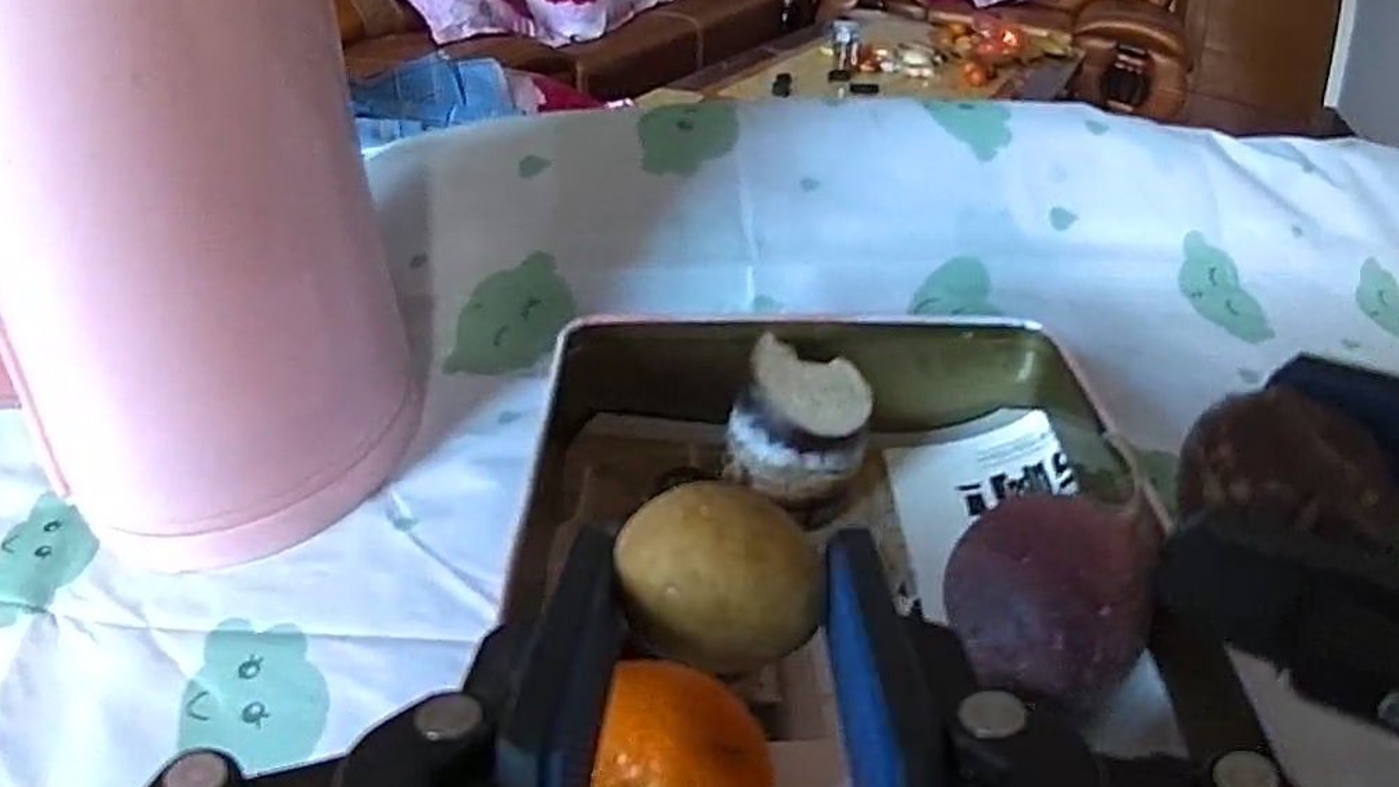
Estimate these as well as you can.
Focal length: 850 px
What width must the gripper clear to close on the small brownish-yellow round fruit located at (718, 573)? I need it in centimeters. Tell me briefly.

The small brownish-yellow round fruit located at (718, 573) measures 2.7 centimetres across.

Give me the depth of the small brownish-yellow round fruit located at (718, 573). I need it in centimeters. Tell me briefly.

Measured from the camera, the small brownish-yellow round fruit located at (718, 573) is 10.5 centimetres away.

